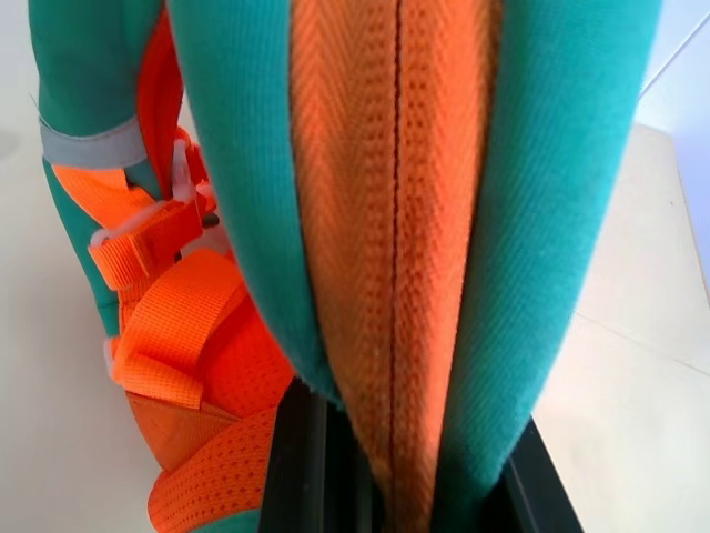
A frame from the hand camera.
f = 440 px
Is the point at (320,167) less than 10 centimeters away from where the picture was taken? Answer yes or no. yes
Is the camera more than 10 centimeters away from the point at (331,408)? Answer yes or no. no
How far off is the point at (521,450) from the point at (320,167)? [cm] 4.9 centimeters
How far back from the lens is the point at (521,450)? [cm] 6.2 centimeters
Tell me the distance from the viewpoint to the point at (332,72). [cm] 5.6 centimeters
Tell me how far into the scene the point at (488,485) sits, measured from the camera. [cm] 6.0 centimeters
